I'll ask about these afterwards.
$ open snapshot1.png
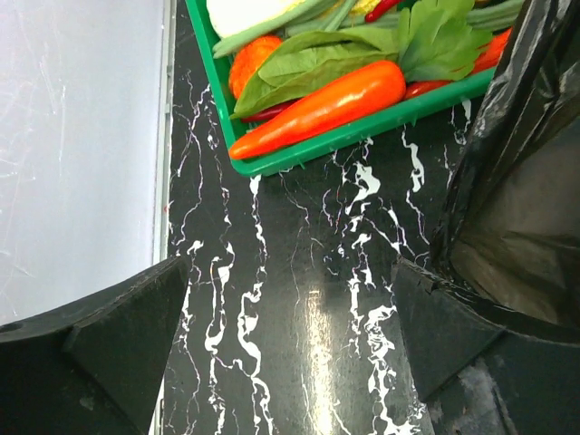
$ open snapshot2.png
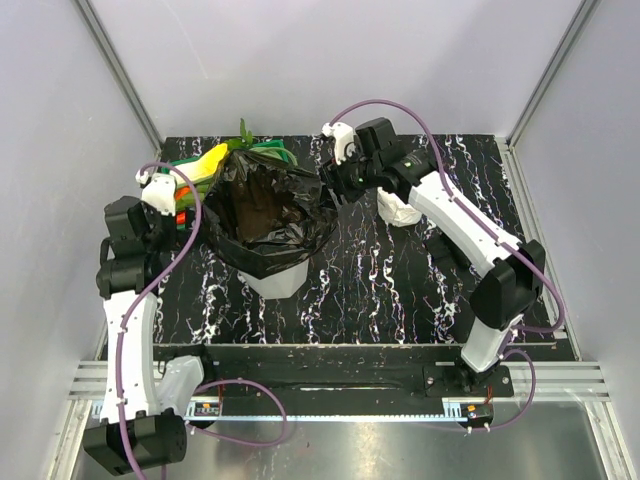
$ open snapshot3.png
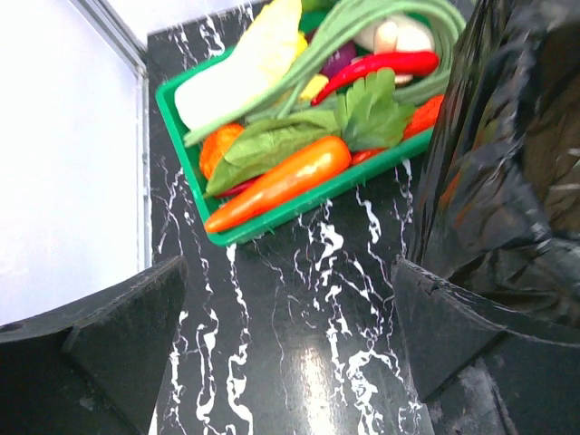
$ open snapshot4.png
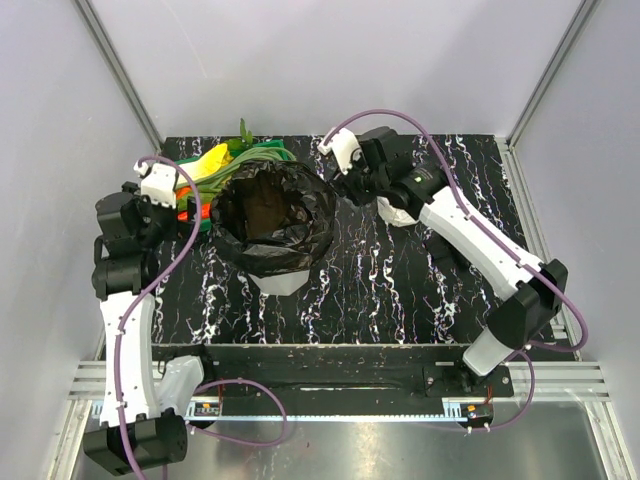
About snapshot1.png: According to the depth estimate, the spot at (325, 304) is 15 in from the camera.
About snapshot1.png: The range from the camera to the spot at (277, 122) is 13 in.
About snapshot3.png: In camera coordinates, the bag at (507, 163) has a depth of 5 in.
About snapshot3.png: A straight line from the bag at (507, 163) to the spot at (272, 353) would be 13 in long.
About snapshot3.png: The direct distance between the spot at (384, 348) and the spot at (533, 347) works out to 13 in.
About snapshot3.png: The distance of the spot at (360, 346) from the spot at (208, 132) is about 12 in.
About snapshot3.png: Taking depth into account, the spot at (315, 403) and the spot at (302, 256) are 6 in apart.
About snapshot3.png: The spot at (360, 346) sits 15 in from the camera.
